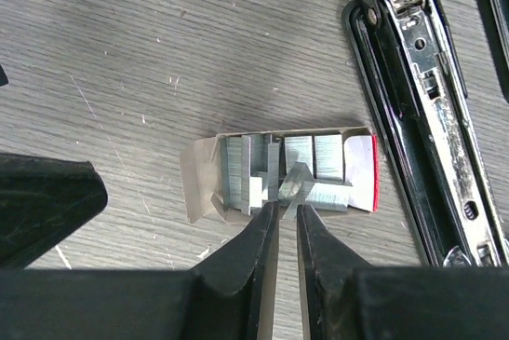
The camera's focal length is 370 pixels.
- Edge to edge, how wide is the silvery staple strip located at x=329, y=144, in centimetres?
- Around 1.3cm across.
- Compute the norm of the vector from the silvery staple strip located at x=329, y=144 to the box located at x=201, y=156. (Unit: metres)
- About 0.058m apart.
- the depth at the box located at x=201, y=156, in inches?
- Estimated at 6.5in.
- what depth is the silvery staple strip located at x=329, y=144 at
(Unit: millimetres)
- Approximately 164mm.
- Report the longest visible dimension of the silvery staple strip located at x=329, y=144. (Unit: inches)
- Roughly 0.8in.
